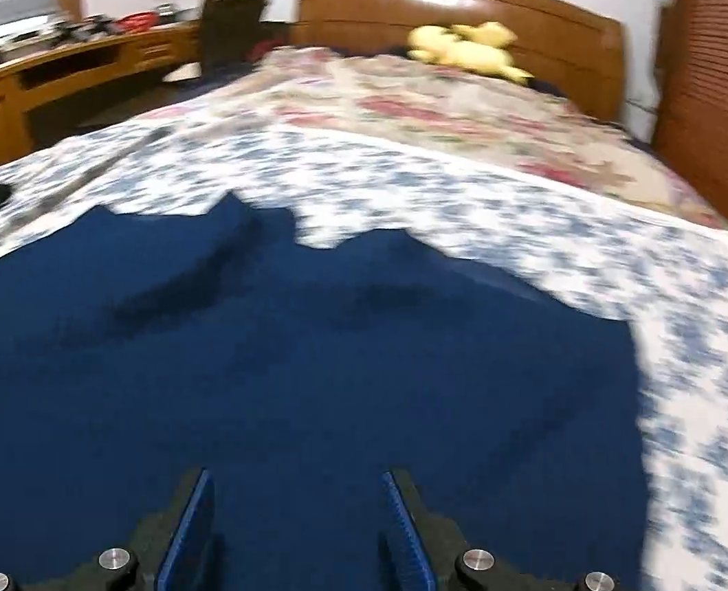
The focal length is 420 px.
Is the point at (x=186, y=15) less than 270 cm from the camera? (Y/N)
Y
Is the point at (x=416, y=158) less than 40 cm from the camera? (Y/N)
N
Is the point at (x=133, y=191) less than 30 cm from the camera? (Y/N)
N
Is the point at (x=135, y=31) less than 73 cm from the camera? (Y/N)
N
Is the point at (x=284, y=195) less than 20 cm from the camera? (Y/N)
N
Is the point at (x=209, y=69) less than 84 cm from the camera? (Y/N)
N
